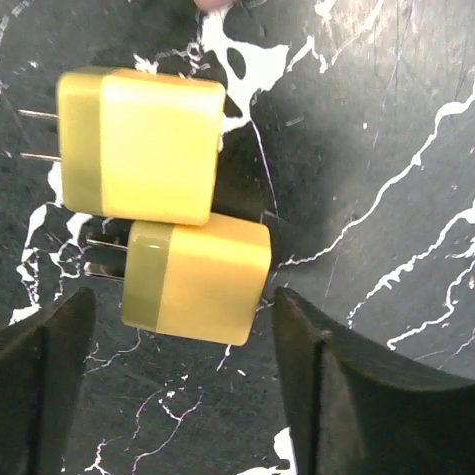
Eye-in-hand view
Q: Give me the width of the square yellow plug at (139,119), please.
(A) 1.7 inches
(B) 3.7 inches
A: A
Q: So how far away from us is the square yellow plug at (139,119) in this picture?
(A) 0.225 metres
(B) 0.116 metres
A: B
